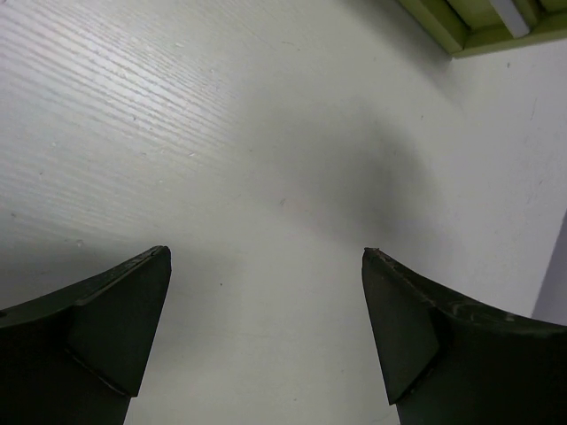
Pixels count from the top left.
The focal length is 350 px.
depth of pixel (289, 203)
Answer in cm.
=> ~27.6 centimetres
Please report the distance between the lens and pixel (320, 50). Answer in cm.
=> ~26.6 centimetres
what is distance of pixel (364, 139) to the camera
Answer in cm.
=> ~31.0 centimetres
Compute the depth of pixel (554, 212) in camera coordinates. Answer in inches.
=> ~24.1 inches
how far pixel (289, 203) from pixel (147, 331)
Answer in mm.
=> ~170 millimetres
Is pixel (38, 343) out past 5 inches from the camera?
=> no
